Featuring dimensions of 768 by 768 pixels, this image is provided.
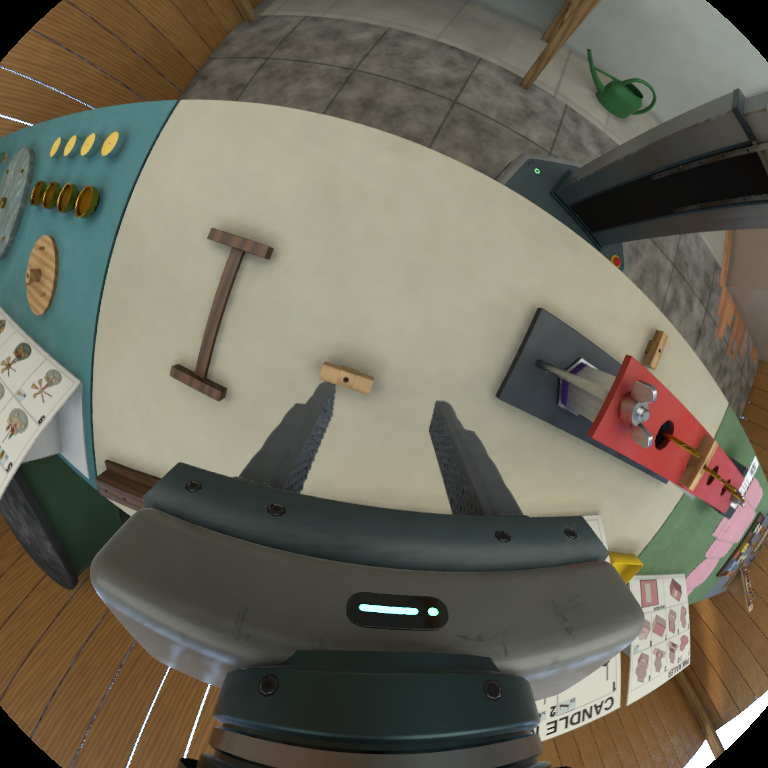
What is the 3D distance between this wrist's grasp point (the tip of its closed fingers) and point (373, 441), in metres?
0.106

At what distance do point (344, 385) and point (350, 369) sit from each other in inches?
0.71

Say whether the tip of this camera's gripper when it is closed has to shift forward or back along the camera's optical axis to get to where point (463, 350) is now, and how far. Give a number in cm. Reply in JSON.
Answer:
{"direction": "forward", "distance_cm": 7.2}

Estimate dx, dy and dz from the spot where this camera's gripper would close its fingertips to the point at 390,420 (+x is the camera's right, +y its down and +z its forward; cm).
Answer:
(0.7, 2.0, 9.1)

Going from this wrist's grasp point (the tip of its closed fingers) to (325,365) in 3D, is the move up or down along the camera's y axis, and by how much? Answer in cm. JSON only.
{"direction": "up", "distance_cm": 3.3}

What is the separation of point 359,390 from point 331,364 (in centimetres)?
3.5

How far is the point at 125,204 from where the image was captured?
0.227 metres

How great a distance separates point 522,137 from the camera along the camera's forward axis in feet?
2.820

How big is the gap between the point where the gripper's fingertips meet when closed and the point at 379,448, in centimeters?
11.1

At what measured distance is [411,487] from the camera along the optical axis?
0.320 metres

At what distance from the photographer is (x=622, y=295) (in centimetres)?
26.1

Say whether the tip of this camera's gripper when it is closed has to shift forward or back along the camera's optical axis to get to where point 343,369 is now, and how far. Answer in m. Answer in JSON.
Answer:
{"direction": "forward", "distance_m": 0.062}

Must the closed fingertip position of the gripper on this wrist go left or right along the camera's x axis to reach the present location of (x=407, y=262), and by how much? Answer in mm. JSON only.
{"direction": "right", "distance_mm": 22}

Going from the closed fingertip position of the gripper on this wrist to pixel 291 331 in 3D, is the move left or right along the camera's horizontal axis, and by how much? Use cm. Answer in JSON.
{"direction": "left", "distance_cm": 8.7}

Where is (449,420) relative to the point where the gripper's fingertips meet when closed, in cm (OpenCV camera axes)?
(3.9, 0.5, -3.4)

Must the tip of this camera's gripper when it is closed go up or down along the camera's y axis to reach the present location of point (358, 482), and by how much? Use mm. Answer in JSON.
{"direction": "down", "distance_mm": 91}

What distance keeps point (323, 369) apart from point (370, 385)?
0.044 metres

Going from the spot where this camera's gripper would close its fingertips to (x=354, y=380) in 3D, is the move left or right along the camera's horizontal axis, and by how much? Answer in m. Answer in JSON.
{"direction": "left", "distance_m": 0.026}

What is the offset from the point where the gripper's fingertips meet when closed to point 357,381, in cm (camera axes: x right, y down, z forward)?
(-2.3, -1.9, 6.0)

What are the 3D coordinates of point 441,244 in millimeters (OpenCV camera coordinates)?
(53, -128, 253)
